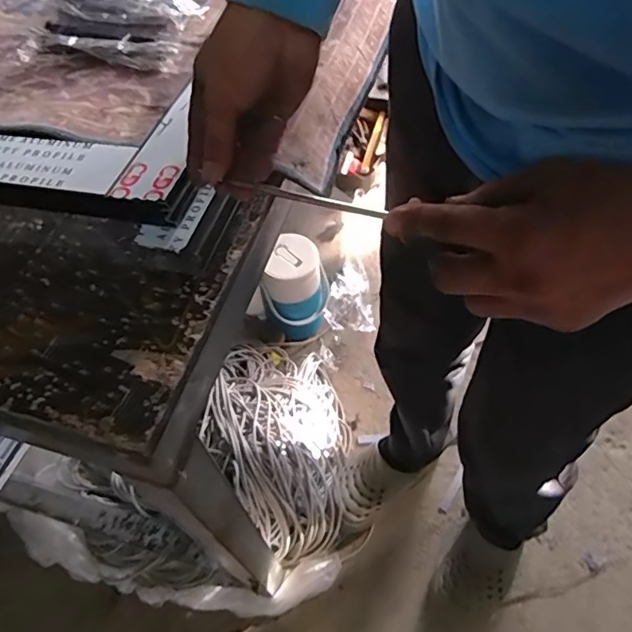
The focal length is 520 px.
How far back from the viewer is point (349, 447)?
3.657 feet

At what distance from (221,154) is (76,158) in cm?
15.3

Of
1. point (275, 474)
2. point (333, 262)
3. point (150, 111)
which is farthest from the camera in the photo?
point (333, 262)

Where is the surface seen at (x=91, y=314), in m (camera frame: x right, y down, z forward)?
(-0.179, -0.001, 0.414)

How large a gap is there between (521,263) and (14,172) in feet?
1.368

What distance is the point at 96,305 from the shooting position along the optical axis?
41.8 cm

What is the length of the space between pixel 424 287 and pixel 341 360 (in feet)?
1.897

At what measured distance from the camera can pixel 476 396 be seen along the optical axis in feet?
2.065

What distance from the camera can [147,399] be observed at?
0.368 meters

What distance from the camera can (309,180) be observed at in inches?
20.27

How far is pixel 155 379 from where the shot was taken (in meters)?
0.379

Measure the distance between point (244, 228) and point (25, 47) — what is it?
17.51 inches

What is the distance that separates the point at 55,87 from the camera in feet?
1.983

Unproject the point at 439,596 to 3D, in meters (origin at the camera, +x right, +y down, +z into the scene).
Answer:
(0.227, 0.514, 0.950)

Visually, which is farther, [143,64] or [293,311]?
[293,311]

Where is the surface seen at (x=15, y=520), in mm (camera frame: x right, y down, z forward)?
(-612, 417, 1056)

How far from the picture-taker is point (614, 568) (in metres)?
0.949

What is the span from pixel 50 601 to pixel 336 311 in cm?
84.4

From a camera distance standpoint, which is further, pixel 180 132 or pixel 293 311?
pixel 293 311

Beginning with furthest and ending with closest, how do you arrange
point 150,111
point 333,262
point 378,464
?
point 333,262 > point 378,464 > point 150,111

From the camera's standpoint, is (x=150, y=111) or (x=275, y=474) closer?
(x=150, y=111)

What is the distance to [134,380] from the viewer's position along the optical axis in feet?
1.236

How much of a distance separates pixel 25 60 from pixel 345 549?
3.108ft
